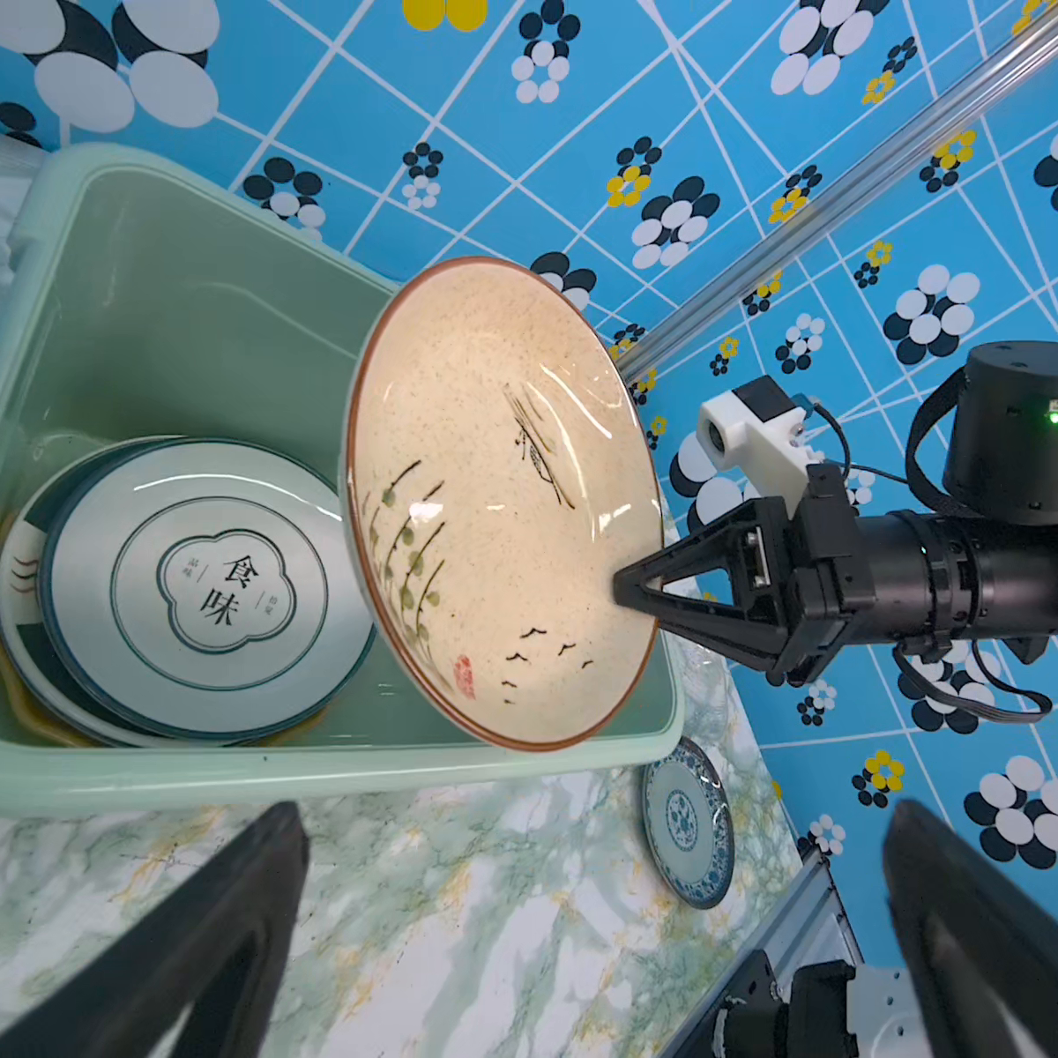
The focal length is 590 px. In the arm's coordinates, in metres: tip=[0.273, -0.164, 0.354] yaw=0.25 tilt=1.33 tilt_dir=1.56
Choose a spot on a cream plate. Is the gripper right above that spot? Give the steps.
Cream plate: pixel (499, 475)
Going straight down, the gripper lands at: (37, 1000)
Offset right in the picture ≈ 0.028 m
Offset up in the picture ≈ 0.149 m
Picture right, in the arm's axes = (cos(yaw), sin(yaw)) = (cos(0.25), sin(0.25)) = (0.969, 0.247)
Picture up, in the arm's axes = (-sin(yaw), cos(yaw)) = (-0.247, 0.969)
Move = offset right · picture right + offset up · picture up = 0.028 · (0.969, 0.247) + 0.149 · (-0.247, 0.969) = (-0.010, 0.151) m
Goal = tip + move = (0.273, -0.164) + (-0.010, 0.151) = (0.263, -0.013) m
Length of the move = √((-0.010)² + 0.151²) = 0.151 m
Lined up (within 0.02 m)? 0.151 ≥ 0.02, so no
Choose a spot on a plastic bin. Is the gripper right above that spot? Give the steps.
Plastic bin: pixel (182, 317)
Going straight down, the gripper lands at: (37, 1000)
Offset right in the picture ≈ -0.102 m (measured in the arm's xy plane; from this camera angle, the point appears right of the landing spot)
Offset up in the picture ≈ 0.256 m
Picture right, in the arm's axes = (cos(yaw), sin(yaw)) = (cos(0.25), sin(0.25)) = (0.969, 0.247)
Picture up, in the arm's axes = (-sin(yaw), cos(yaw)) = (-0.247, 0.969)
Move = offset right · picture right + offset up · picture up = -0.102 · (0.969, 0.247) + 0.256 · (-0.247, 0.969) = (-0.162, 0.223) m
Goal = tip + move = (0.273, -0.164) + (-0.162, 0.223) = (0.111, 0.059) m
Length of the move = √((-0.162)² + 0.223²) = 0.276 m
Lined up (within 0.02 m)? 0.276 ≥ 0.02, so no
